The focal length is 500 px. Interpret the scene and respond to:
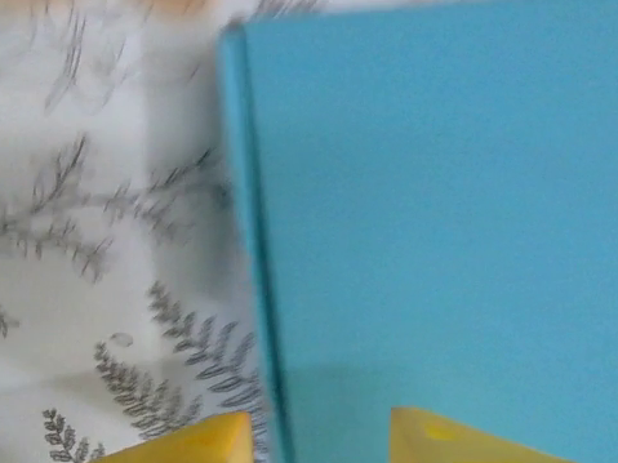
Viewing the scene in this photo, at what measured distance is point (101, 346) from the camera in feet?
0.401

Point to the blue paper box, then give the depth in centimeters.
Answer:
(489, 199), 11.3 centimeters

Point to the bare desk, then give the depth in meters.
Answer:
[50,237], 0.118 meters

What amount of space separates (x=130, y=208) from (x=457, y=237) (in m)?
0.081

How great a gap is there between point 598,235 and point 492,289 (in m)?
0.031

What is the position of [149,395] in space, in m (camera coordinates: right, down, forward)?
(-0.041, 0.042, 0.128)

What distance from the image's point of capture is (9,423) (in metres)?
0.110

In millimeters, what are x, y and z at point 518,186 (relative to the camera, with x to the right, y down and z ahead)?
(48, -10, 114)

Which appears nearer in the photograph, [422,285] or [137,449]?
[137,449]

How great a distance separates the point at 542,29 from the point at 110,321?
0.128 metres

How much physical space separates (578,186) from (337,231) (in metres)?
0.059

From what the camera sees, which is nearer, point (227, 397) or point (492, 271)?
point (492, 271)

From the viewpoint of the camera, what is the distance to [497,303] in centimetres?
11.0

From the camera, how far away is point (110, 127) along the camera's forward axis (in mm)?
127

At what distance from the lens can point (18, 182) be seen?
0.378 ft

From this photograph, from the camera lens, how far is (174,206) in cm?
13.5

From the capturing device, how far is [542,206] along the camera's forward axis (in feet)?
0.376

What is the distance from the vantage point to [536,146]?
0.382ft

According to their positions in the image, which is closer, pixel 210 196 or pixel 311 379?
pixel 311 379
